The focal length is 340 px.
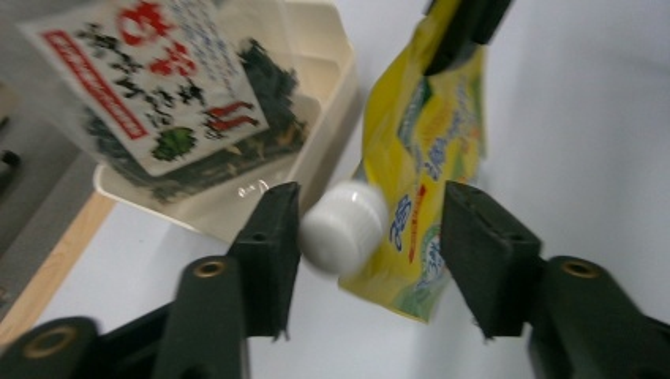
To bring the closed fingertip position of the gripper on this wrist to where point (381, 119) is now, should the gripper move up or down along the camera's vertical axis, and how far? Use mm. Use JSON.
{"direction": "up", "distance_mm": 32}

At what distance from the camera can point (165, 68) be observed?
22.0 centimetres

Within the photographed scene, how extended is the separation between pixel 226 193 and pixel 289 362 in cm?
16.9

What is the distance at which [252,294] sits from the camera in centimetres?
7.6

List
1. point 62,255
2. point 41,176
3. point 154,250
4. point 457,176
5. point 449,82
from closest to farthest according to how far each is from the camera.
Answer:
1. point 449,82
2. point 457,176
3. point 154,250
4. point 62,255
5. point 41,176

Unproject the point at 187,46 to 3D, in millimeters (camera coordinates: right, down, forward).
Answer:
(-94, -91, 217)

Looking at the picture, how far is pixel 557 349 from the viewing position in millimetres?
61

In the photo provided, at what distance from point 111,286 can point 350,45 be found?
1.078 feet

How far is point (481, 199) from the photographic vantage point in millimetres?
89

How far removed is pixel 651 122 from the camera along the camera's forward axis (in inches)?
10.89

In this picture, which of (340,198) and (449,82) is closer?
(340,198)

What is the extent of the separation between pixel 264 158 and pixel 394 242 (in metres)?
0.194

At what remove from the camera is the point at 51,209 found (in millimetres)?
1266

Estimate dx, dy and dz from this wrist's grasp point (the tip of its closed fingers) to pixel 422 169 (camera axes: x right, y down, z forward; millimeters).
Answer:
(30, -17, 43)

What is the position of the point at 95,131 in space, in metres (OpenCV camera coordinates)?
(-0.165, -0.040, 0.234)

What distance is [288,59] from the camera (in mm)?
261

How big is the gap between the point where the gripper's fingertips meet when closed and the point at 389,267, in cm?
4.6

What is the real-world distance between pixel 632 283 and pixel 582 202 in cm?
6.3

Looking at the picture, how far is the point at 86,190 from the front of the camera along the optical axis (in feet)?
4.163

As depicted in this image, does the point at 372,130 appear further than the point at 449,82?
No

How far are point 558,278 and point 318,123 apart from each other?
0.251 m

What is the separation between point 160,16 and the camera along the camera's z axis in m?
0.201

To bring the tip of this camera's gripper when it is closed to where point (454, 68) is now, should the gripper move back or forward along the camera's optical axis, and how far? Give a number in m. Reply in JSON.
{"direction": "forward", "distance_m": 0.022}

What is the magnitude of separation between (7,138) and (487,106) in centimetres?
202.5

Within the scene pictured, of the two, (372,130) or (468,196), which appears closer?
(468,196)

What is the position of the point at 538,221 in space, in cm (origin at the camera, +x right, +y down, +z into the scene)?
(15.7, 2.5, 26.4)

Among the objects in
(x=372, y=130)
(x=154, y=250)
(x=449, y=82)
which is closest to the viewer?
(x=372, y=130)
